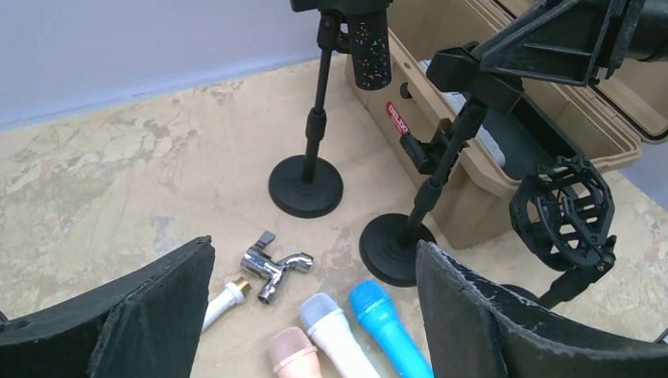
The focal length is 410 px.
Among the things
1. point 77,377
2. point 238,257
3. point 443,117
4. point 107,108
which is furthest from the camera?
point 107,108

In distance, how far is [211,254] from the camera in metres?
0.146

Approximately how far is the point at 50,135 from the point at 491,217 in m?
0.633

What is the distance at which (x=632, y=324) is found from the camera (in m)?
0.557

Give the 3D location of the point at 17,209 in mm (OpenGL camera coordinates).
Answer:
(-403, -26, -523)

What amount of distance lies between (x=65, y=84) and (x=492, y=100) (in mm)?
618

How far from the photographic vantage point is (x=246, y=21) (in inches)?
27.80

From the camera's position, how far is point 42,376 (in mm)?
62

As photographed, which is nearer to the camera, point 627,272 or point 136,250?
point 136,250

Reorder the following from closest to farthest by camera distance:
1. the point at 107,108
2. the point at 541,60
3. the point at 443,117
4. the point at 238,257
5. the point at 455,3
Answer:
the point at 541,60
the point at 443,117
the point at 238,257
the point at 107,108
the point at 455,3

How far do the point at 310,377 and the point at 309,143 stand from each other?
275 mm

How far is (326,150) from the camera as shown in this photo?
66.8cm

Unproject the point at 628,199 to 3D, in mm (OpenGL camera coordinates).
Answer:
(513, -18, -708)

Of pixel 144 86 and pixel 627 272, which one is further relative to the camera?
pixel 144 86

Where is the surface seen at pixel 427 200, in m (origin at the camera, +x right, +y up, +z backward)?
(0.108, -0.014, -0.476)

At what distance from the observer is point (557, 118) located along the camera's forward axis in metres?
0.601

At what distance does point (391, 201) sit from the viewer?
624mm

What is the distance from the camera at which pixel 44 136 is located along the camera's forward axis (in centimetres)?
60.1

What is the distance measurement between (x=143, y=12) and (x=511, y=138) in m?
0.596

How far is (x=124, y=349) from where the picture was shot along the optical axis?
85 millimetres

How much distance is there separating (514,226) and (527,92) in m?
0.345

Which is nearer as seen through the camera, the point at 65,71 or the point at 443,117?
the point at 443,117

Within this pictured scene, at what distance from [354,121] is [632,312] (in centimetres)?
50.1
